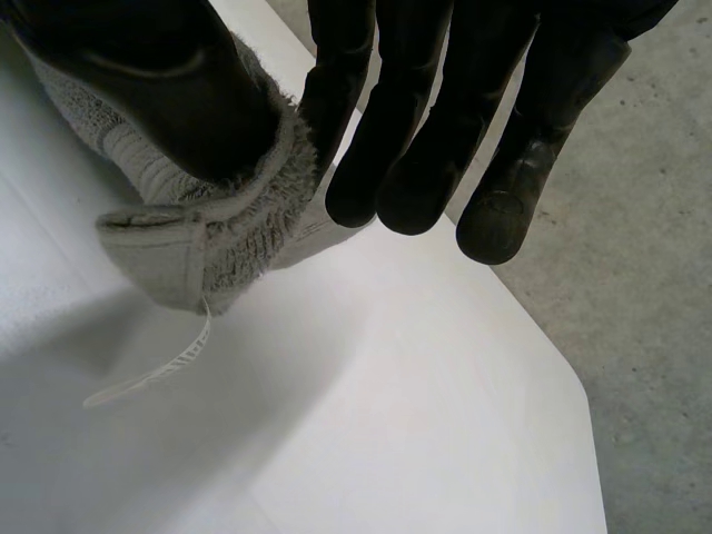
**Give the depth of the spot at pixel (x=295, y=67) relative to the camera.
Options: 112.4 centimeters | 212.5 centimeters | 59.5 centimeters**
59.5 centimeters

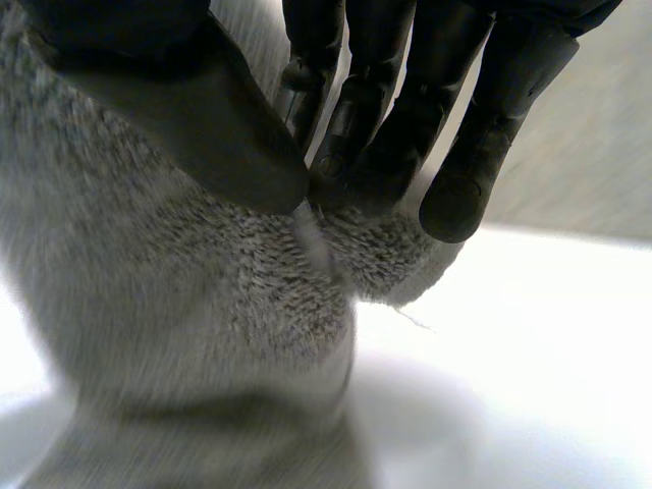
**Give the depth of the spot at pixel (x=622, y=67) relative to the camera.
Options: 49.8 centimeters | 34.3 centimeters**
49.8 centimeters

